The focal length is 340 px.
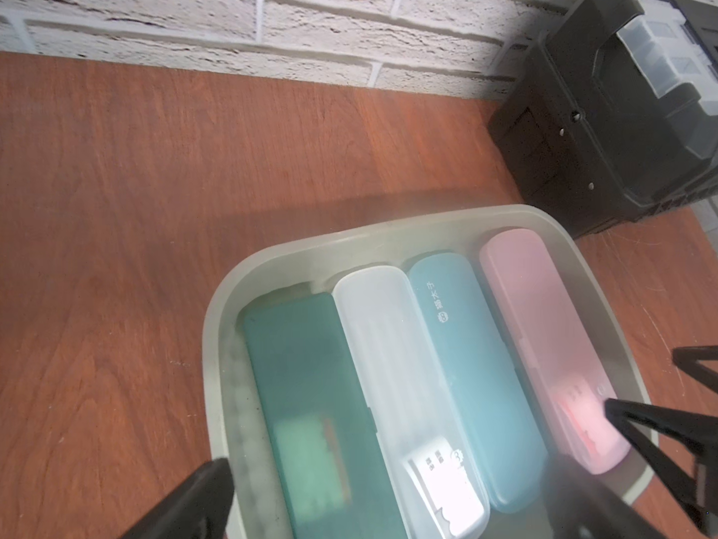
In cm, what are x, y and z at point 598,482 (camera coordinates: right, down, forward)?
(5.7, 4.7, 7.3)

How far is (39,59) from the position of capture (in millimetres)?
315

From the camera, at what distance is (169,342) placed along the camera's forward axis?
0.858 feet

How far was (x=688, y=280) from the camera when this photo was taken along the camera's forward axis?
1.521ft

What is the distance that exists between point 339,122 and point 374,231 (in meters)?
0.17

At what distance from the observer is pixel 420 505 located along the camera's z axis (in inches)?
9.70

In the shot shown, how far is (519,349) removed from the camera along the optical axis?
0.30 metres

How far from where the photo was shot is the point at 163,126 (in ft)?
1.06

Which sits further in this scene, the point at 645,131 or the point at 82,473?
the point at 645,131

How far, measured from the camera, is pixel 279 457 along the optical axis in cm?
22.9

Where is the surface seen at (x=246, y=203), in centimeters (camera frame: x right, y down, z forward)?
(-10.0, -5.5, 31.8)

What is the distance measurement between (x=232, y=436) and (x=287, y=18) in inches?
13.82

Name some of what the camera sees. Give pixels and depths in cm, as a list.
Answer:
- dark green case [302,385]: 24.6 cm

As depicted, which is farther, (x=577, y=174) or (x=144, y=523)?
(x=577, y=174)

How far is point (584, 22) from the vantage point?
303 millimetres

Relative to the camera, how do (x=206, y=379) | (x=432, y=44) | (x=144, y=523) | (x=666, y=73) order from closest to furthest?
(x=144, y=523), (x=206, y=379), (x=666, y=73), (x=432, y=44)

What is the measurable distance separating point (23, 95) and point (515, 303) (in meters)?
0.45

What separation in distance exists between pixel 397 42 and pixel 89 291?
374mm
